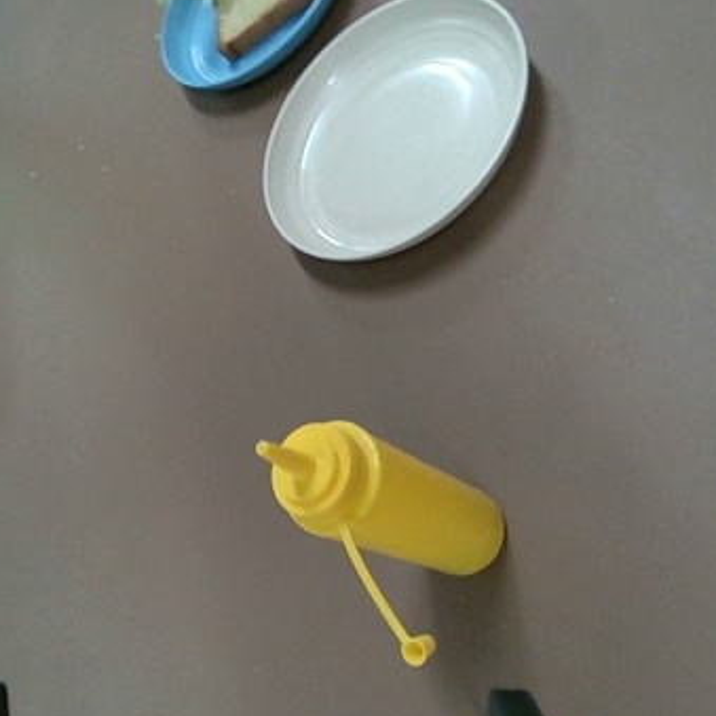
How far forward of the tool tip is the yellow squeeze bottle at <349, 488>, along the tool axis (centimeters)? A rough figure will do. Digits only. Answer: 15
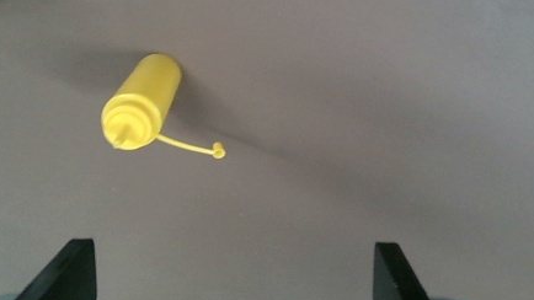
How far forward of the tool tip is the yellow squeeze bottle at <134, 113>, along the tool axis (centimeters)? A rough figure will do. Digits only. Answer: 21
